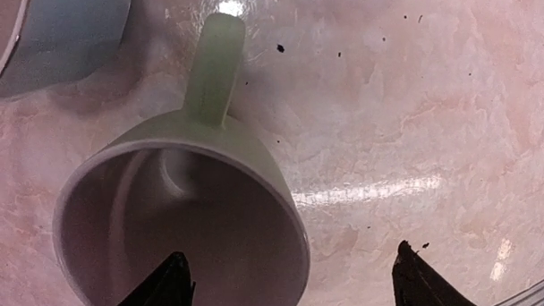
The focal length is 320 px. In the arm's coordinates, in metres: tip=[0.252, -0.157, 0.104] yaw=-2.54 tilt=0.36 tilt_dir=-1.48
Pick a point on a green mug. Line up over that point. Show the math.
Green mug: at (188, 183)
Going straight down, the gripper lands at: (291, 267)
Gap right in the image ≈ -0.044 m
Gap up in the image ≈ -0.002 m
Image right, in the arm's axes = (cos(yaw), sin(yaw)) = (cos(-2.54), sin(-2.54)) = (-0.824, -0.566)
Image up, in the arm's axes = (-sin(yaw), cos(yaw)) = (0.566, -0.824)
Move = gap right × image right + gap up × image up = -0.044 × (-0.824, -0.566) + (-0.002) × (0.566, -0.824) = (0.035, 0.027) m
Goal = tip + move = (0.252, -0.157) + (0.035, 0.027) = (0.287, -0.130) m
Length of the move = √(0.035² + 0.027²) = 0.044 m
Already lined up (within 0.02 m)? 0.044 ≥ 0.02, so no
